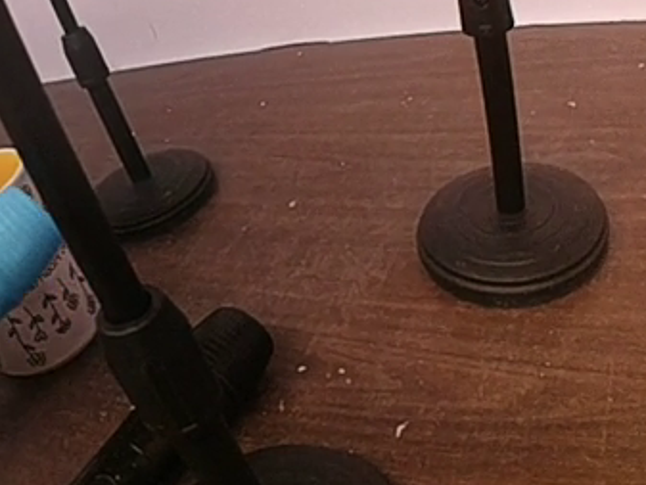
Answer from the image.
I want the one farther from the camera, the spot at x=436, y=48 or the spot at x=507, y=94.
the spot at x=436, y=48
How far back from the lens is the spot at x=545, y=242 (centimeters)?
about 33.2 centimetres
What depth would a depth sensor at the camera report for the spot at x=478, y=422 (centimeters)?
about 28.0 centimetres
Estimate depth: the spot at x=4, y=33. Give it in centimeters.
about 11.2 centimetres
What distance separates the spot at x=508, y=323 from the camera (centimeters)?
about 32.0 centimetres
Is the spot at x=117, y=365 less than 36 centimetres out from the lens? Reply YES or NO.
YES
